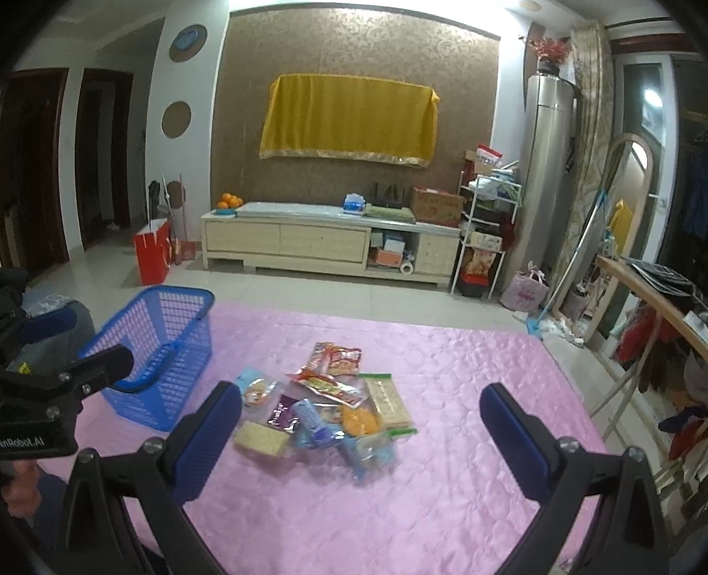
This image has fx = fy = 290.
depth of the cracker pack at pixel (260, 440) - 33 cm
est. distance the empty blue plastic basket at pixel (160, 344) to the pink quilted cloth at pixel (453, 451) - 59 cm
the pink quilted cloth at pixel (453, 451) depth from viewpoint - 36 cm
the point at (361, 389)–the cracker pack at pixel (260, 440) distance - 20 cm
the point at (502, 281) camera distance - 178 cm
